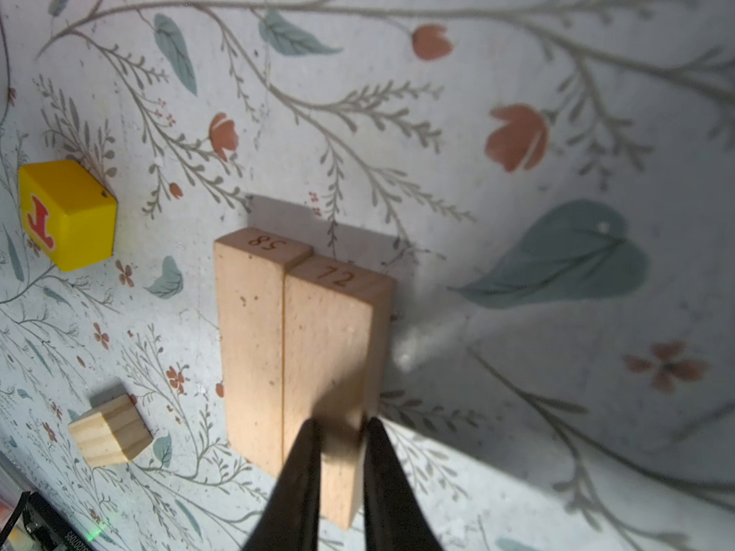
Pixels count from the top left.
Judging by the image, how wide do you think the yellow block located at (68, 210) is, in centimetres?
Approx. 3.7 cm

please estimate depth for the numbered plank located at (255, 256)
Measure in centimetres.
Approx. 8.8 cm

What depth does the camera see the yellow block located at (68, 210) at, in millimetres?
Approx. 120 mm

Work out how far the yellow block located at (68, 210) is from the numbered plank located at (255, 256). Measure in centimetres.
Approx. 8.3 cm

